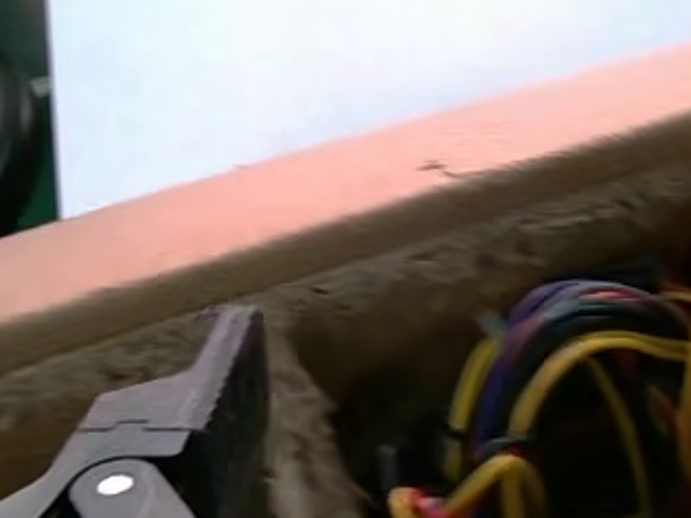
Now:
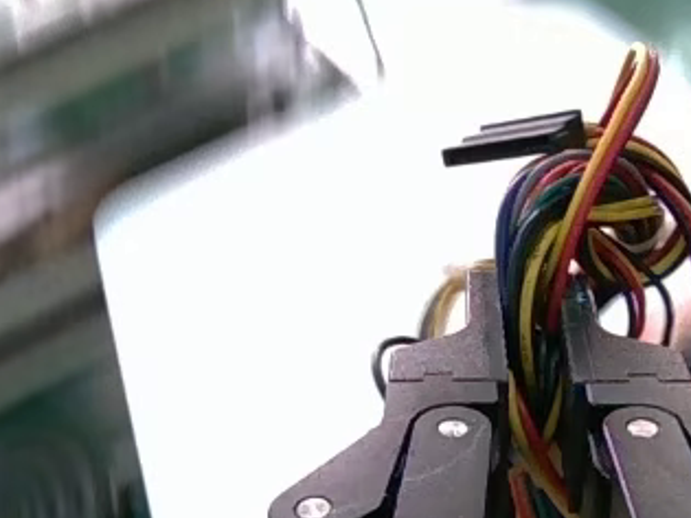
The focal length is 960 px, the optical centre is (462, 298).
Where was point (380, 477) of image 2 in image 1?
on the gripper
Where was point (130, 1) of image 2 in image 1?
out of view
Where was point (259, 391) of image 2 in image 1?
[212, 16]
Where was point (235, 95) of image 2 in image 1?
out of view
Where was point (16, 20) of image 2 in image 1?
out of view
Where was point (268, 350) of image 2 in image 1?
out of view
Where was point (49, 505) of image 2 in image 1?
out of view
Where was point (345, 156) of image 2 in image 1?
out of view
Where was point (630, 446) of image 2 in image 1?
on the gripper
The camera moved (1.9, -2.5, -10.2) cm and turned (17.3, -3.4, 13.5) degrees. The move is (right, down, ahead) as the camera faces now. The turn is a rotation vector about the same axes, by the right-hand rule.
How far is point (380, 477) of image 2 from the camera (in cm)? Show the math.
In image 1: it moves with the camera, so can't triangulate
Estimated depth ≈ 10.6 cm
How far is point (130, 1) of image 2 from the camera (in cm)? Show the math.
In image 1: out of view, so can't triangulate
Estimated depth ≈ 115.5 cm
